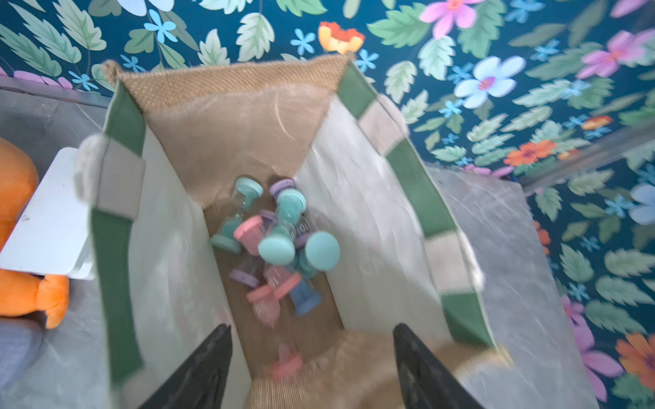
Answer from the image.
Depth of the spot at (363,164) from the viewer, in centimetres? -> Approximately 23.3 centimetres.
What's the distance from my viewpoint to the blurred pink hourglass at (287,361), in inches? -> Approximately 11.5 inches.
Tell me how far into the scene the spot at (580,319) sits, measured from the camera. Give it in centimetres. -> Approximately 50.2 centimetres.
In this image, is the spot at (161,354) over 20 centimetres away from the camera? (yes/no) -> No.
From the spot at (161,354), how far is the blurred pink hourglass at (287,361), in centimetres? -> Approximately 19.8 centimetres.
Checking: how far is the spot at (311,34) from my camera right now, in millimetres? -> Approximately 307 millimetres.
